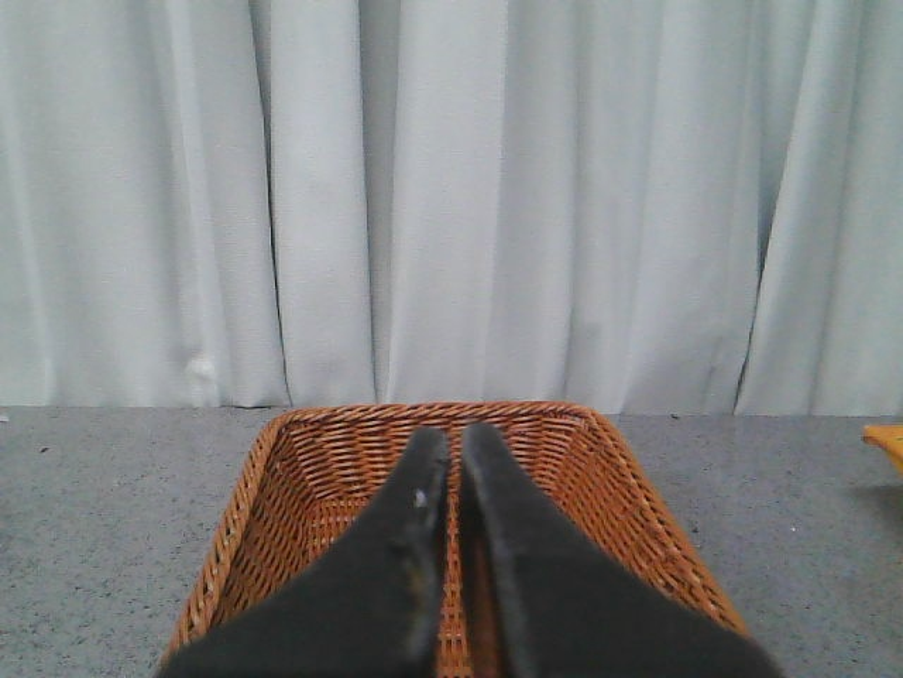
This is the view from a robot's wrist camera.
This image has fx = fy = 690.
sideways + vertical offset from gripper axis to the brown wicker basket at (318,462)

9.0 cm left; 20.2 cm down

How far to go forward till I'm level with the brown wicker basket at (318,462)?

32.9 cm

